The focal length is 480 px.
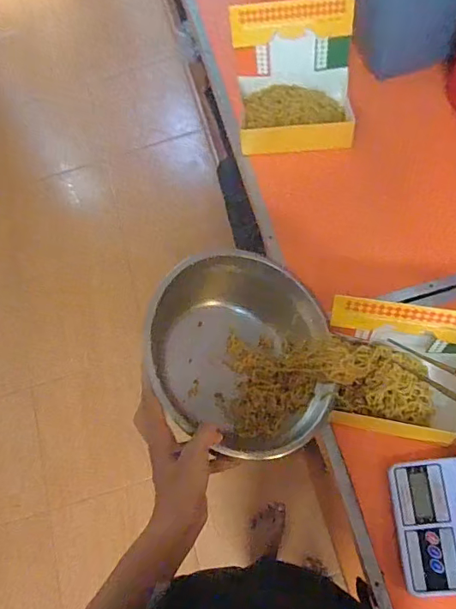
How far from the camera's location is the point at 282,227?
2.649ft

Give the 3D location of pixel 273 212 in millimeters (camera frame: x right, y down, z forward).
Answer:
(77, -144, 802)

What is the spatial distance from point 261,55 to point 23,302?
1338mm

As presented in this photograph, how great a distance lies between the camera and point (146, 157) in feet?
6.311

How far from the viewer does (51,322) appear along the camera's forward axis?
1.729 metres

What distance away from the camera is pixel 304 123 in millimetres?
787

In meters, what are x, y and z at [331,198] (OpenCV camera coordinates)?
(0.170, -0.166, 0.798)

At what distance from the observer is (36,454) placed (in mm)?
1475

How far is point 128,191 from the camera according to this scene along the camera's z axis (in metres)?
1.913

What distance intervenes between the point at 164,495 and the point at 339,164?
0.581 metres

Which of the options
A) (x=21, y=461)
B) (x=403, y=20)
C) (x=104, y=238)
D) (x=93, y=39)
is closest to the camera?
(x=403, y=20)

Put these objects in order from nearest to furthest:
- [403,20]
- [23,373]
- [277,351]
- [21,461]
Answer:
[277,351], [403,20], [21,461], [23,373]

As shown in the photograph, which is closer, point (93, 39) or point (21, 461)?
point (21, 461)

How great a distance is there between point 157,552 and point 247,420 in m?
0.193

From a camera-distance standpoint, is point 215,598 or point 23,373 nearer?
point 215,598

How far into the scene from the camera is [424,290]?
684 mm

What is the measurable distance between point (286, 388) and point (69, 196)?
5.256 ft

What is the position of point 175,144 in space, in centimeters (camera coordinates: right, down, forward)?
(-18.7, -57.7, 189.1)

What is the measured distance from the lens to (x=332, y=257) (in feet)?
2.673

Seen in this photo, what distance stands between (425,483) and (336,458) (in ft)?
0.368

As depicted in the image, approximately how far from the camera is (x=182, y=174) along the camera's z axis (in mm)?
1916

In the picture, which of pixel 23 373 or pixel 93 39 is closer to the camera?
pixel 23 373

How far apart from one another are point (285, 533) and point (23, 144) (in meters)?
1.694
